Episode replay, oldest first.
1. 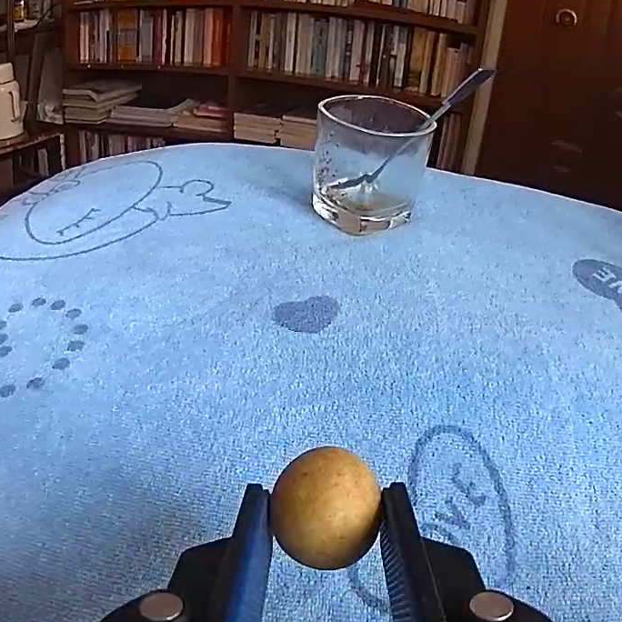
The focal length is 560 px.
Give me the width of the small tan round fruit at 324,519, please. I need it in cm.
2.3 cm

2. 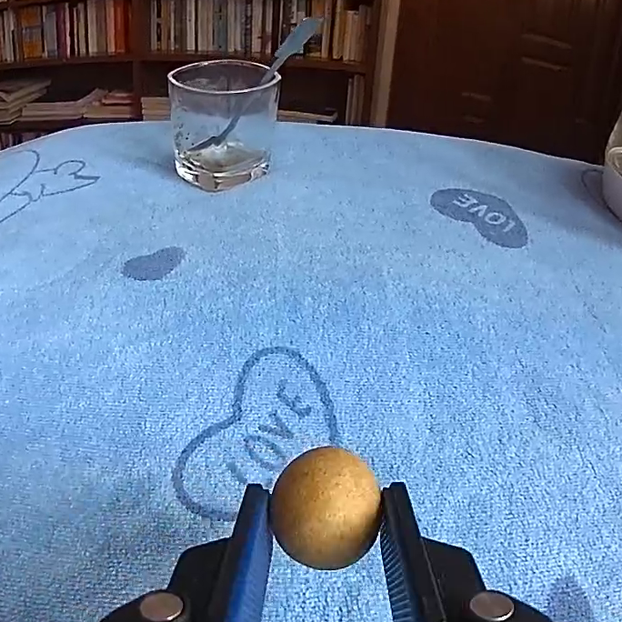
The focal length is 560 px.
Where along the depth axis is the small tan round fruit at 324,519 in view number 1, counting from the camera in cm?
11.0 cm

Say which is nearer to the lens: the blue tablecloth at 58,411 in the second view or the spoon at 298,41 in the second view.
The blue tablecloth

